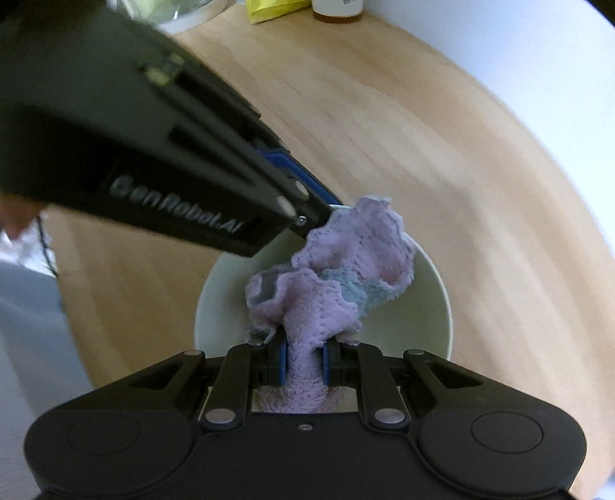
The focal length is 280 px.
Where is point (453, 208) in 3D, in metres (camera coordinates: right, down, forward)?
(0.105, -0.041, 0.180)

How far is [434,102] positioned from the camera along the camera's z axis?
20.5cm

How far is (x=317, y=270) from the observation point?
11.4 centimetres

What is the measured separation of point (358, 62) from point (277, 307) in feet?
0.805

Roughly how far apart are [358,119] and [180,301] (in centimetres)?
18.5

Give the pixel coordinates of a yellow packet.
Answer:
(273,7)

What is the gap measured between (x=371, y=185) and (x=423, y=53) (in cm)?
19.5

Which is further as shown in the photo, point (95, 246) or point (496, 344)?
point (95, 246)

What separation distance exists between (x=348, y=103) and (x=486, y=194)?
130mm

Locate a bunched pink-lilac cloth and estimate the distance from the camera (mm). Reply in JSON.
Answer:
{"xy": [346, 269], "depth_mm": 111}

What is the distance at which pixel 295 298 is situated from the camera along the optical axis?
10.7 centimetres

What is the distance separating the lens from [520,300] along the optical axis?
16.2 centimetres

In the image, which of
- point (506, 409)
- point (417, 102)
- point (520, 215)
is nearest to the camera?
point (506, 409)

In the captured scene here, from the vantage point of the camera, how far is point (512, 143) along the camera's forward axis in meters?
0.194

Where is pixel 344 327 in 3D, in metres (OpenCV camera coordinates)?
(0.015, 0.022, 0.104)

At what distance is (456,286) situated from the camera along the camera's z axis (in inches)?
6.57

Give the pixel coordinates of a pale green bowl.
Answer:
(434, 307)

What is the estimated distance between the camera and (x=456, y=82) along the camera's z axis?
0.213m

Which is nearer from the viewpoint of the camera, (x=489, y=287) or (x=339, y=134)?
(x=489, y=287)

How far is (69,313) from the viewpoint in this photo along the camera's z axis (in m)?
0.171
